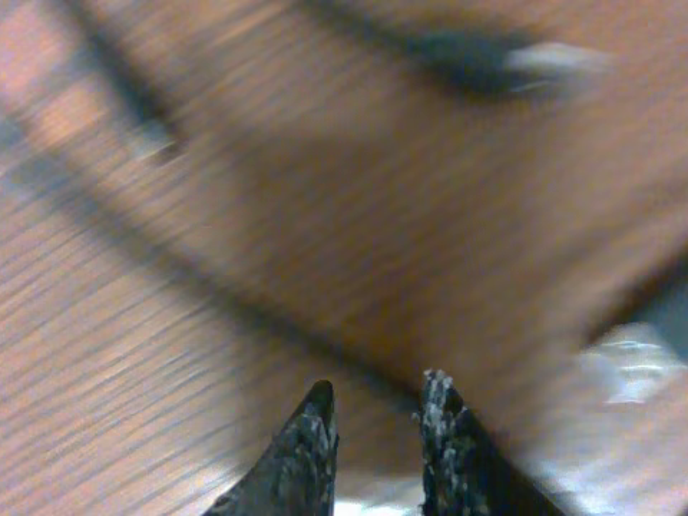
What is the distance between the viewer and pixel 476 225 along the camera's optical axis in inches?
4.12

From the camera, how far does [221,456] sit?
112 mm

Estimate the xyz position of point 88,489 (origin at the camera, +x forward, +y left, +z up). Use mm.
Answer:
(116, 62, -57)

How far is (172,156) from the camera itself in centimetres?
11.5

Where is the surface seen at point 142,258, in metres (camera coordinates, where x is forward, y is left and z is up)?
(0.115, 0.049, 0.000)

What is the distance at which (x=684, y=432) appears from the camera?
98 mm

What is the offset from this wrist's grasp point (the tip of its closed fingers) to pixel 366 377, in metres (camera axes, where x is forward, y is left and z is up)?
(0.013, 0.000, 0.007)

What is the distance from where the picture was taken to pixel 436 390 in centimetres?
9.3

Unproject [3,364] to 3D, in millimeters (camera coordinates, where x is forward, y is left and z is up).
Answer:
(120, 85, -27)

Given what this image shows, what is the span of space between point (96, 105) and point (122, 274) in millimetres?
43

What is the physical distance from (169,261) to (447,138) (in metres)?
0.072

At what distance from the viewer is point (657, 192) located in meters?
0.099

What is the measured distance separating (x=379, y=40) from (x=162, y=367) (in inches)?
3.68

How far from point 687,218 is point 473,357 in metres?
0.056

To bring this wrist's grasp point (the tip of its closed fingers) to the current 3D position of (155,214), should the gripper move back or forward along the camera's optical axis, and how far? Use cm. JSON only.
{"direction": "forward", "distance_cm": 2.0}

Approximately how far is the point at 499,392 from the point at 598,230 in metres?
0.043

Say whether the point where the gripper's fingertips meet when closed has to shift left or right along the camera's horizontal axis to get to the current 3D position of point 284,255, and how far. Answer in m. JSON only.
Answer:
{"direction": "left", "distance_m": 0.019}

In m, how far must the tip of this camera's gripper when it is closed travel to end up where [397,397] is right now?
0.014

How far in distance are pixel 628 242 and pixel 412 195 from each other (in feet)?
0.162

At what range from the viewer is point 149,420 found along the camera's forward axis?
0.114m

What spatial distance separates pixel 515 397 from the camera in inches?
4.05

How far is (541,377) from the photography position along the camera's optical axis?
10.2 centimetres
